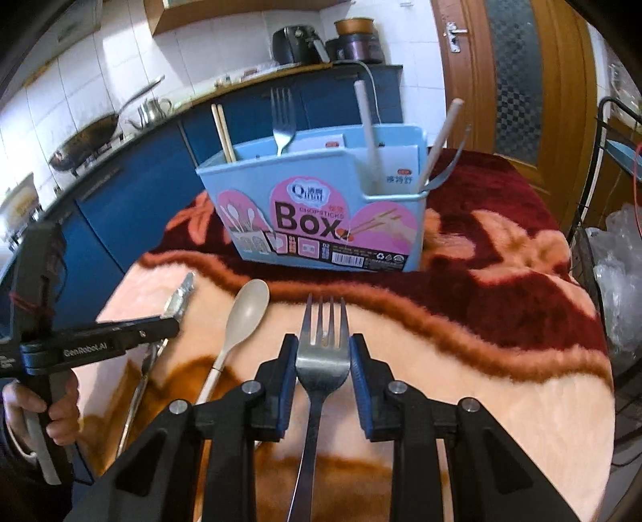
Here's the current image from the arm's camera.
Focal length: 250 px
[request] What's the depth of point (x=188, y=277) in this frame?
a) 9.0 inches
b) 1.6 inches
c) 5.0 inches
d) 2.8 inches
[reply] a
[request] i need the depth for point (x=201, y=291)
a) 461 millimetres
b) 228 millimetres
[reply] b
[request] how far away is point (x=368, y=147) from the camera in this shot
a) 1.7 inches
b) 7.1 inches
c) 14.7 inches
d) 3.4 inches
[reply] b
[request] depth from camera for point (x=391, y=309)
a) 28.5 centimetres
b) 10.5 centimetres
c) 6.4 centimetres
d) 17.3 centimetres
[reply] d
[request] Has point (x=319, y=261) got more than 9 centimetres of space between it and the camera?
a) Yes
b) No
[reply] a
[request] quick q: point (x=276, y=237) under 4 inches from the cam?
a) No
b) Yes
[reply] a
